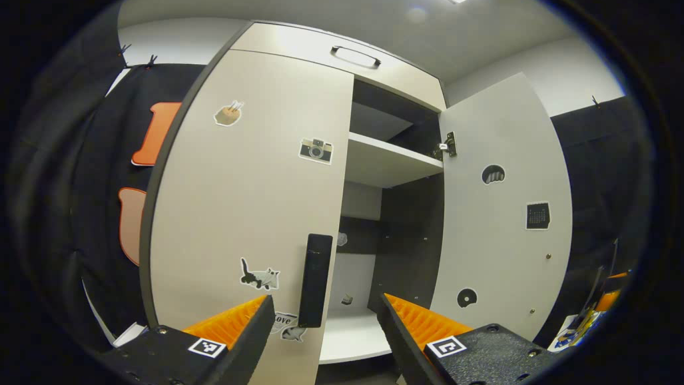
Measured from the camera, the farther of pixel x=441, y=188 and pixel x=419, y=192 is pixel x=419, y=192.
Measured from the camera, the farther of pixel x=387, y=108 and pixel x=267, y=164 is pixel x=387, y=108.
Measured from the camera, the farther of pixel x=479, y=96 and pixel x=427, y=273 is pixel x=427, y=273.
